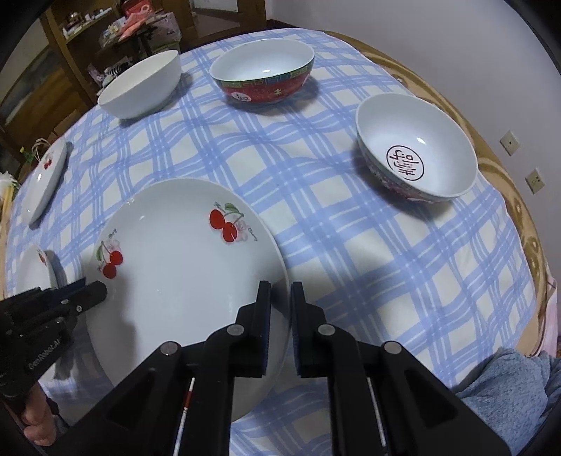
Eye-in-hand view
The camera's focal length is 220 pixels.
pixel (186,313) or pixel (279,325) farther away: pixel (186,313)
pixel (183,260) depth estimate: 16 cm
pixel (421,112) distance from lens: 15 cm
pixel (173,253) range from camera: 16 cm
